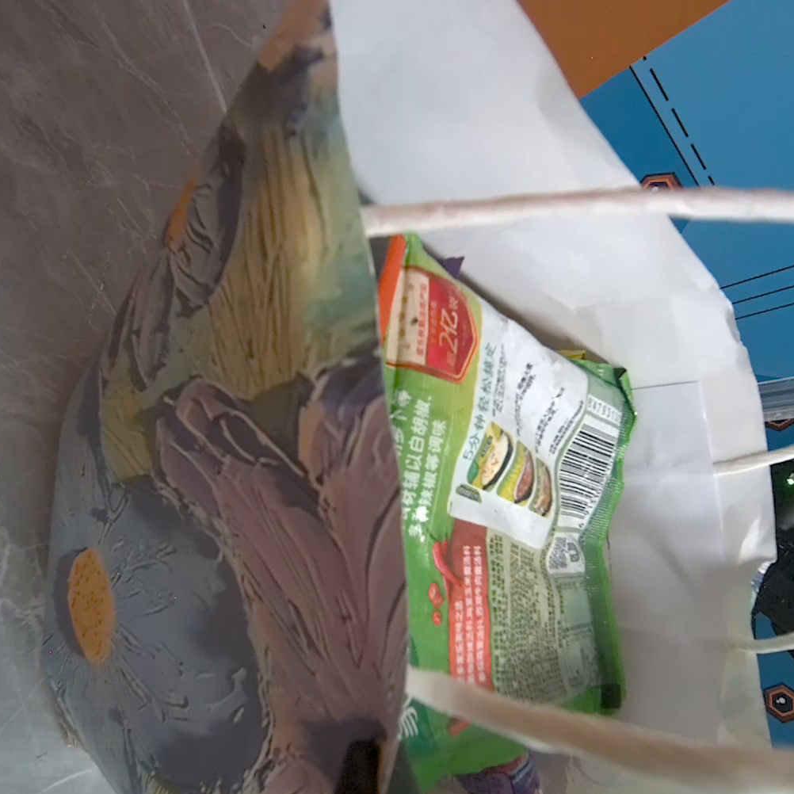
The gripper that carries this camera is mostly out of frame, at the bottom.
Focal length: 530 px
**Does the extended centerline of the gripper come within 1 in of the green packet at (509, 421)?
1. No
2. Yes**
1

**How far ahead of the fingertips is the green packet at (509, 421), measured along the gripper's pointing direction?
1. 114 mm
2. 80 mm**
2

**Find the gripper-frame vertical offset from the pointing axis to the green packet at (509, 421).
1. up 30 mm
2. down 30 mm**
1

